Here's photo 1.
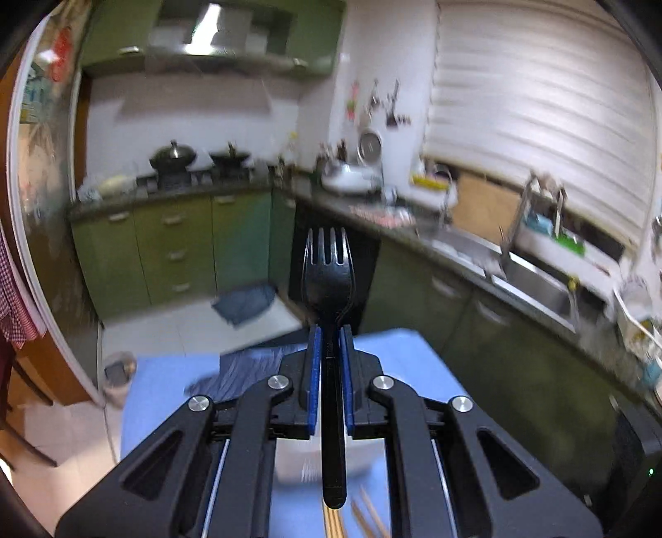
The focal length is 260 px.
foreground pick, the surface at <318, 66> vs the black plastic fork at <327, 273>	the black plastic fork at <327, 273>
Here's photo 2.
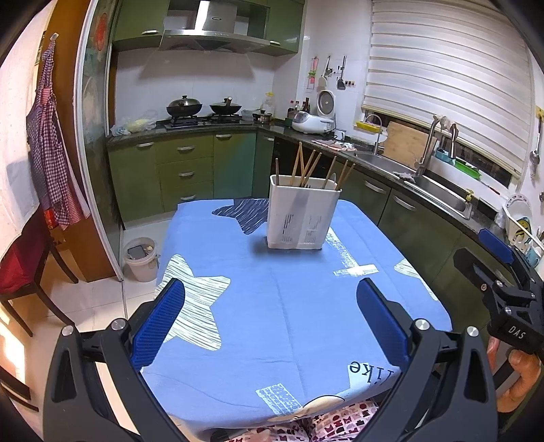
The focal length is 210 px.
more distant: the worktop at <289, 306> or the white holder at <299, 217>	the white holder
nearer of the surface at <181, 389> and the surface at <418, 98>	the surface at <181, 389>
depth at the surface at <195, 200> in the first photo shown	124.6 cm
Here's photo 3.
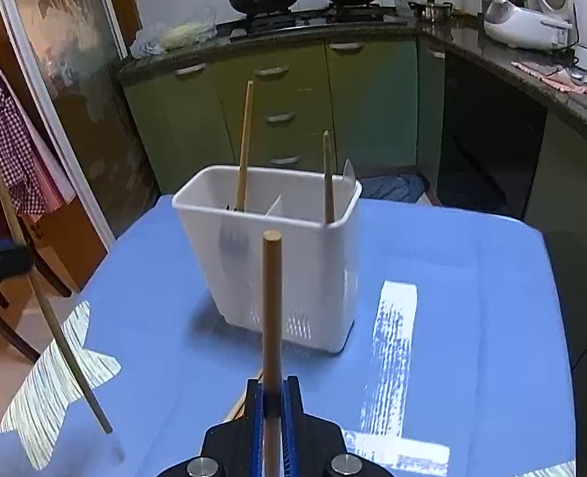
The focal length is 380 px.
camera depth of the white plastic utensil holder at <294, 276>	29.6 cm
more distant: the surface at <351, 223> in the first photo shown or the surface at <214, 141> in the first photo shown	the surface at <214, 141> in the first photo shown
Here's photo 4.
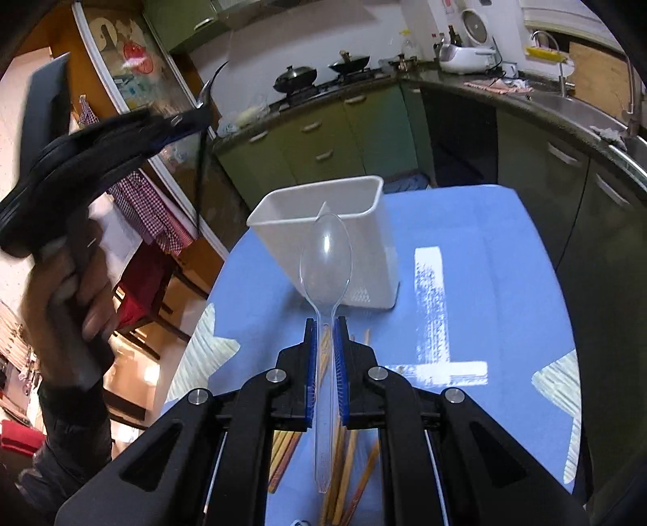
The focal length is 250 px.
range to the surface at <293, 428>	6.6 cm
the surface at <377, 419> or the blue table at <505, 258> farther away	the blue table at <505, 258>
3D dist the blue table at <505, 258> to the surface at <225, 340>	44.8 cm
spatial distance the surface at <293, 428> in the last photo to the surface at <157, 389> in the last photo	187.5 cm
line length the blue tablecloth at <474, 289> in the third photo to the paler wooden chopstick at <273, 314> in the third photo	36.0 cm
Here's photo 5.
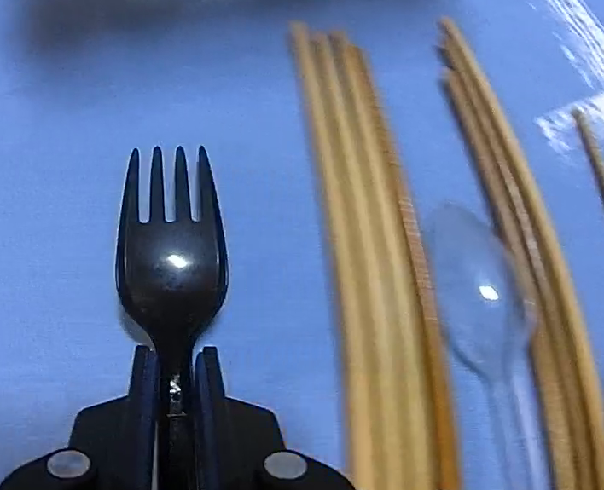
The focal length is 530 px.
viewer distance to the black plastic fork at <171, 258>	12.6 cm
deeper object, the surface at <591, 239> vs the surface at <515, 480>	the surface at <591, 239>
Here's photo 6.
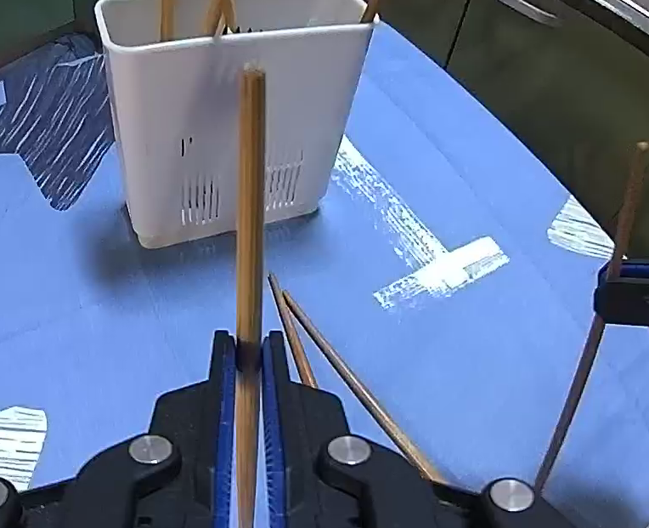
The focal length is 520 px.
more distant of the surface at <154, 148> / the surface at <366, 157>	the surface at <366, 157>
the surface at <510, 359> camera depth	34.1 cm
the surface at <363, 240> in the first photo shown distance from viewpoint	103.8 cm
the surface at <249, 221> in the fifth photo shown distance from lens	14.7 cm
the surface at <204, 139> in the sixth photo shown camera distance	27.1 cm
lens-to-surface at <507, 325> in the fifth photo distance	15.0 cm
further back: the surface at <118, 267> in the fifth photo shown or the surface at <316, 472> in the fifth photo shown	the surface at <118, 267> in the fifth photo shown
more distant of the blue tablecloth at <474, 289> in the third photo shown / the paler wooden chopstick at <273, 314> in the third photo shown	the blue tablecloth
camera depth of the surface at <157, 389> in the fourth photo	131.4 cm
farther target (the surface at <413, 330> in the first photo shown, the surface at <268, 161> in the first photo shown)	the surface at <268, 161> in the first photo shown
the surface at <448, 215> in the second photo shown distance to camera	62.7 cm
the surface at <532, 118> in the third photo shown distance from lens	79.9 cm
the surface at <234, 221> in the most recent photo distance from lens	34.5 cm
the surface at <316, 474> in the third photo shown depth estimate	7.3 cm
